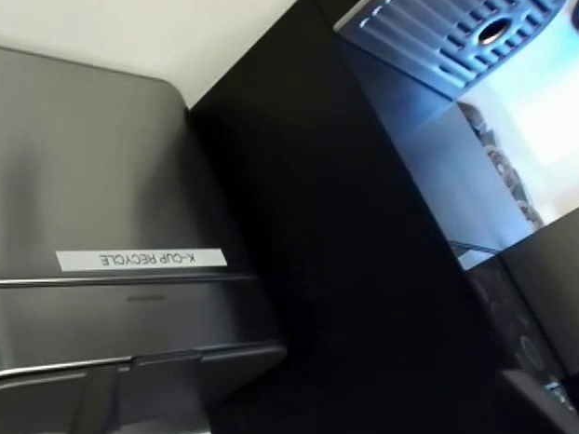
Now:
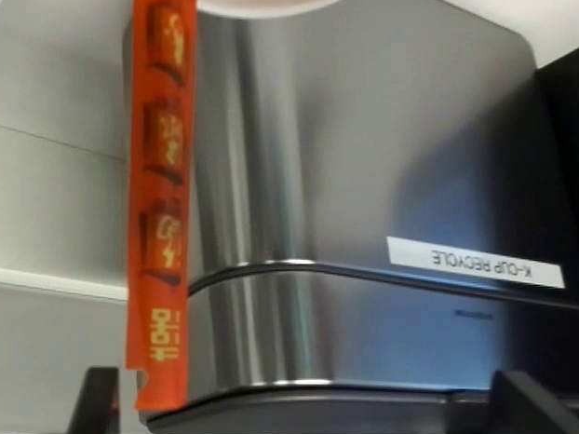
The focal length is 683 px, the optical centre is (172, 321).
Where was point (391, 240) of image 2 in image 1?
[60, 253]
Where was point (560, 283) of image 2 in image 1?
[223, 262]
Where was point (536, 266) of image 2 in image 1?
[199, 253]
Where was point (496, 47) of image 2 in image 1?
[141, 93]
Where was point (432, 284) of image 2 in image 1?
[105, 281]
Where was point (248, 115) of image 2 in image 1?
out of view
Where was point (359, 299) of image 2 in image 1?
[39, 303]
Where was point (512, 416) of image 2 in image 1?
on the gripper
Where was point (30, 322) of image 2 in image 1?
out of view
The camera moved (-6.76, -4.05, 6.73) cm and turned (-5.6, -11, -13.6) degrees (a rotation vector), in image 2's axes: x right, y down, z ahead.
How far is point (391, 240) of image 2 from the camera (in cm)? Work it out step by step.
Match in image 1: (60, 253)
Lens distortion: small
Corrected for the turn = (60, 253) rotated by (5.6, 11, 13.6) degrees = (217, 177)
Shift in x = 217 - 391 = -174 px
Pixels from centre = 217 - 172 = 45 px
Depth = (focal length * move right - pixels from centre * move ahead) / shift = (683 * (-6.76) - 45 * 6.73) / (-174) = (-4617.08 - 302.85) / (-174) = -4919.93 / (-174) = 28.3 cm
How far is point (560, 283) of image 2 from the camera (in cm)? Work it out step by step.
Match in image 1: (223, 262)
Lens distortion: small
Corrected for the turn = (223, 262) rotated by (5.6, 11, 13.6) degrees = (380, 221)
Shift in x = 380 - 560 = -180 px
Pixels from centre = 380 - 172 = 208 px
Depth = (focal length * move right - pixels from centre * move ahead) / shift = (683 * (-6.76) - 208 * 6.73) / (-180) = (-4617.08 - 1399.84) / (-180) = -6016.92 / (-180) = 33.4 cm
